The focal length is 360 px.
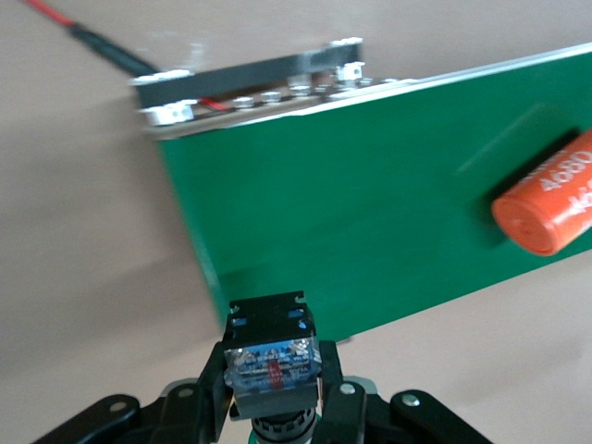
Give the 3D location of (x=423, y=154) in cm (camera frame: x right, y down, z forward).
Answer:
(7.0, -4.0, 20.2)

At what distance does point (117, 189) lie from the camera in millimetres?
227

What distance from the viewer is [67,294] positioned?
244 millimetres

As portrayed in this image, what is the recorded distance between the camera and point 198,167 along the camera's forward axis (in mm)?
171

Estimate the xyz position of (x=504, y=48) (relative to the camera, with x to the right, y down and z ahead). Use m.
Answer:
(0.155, -0.133, 0.267)

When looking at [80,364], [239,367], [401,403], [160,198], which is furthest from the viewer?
[80,364]

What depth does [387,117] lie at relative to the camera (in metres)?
0.187

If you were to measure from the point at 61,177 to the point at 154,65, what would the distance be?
88mm

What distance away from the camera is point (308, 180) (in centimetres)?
18.9

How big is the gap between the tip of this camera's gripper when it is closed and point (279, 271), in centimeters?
5.5

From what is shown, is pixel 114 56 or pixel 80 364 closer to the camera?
pixel 114 56

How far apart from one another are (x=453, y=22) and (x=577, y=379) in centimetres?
51.7

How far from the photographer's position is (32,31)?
185mm

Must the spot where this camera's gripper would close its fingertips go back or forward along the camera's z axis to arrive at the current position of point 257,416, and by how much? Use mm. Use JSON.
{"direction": "back", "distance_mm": 23}

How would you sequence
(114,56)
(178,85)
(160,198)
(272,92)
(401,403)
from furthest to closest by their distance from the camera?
(160,198)
(114,56)
(272,92)
(178,85)
(401,403)

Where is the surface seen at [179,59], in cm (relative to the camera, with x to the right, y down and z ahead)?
(-7.0, -9.8, 20.9)

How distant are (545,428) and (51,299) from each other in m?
0.650

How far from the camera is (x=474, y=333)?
390mm

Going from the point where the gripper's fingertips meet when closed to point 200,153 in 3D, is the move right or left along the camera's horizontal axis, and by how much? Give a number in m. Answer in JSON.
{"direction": "left", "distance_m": 0.036}

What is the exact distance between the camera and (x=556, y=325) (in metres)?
0.429

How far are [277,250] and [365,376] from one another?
0.761ft

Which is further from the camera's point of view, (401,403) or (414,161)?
(414,161)

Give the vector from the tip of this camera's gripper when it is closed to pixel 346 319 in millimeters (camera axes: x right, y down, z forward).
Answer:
(41, -2, 67)

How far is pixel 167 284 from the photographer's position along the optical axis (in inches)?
10.35

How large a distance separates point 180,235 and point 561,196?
240 millimetres

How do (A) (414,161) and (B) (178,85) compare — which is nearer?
(B) (178,85)
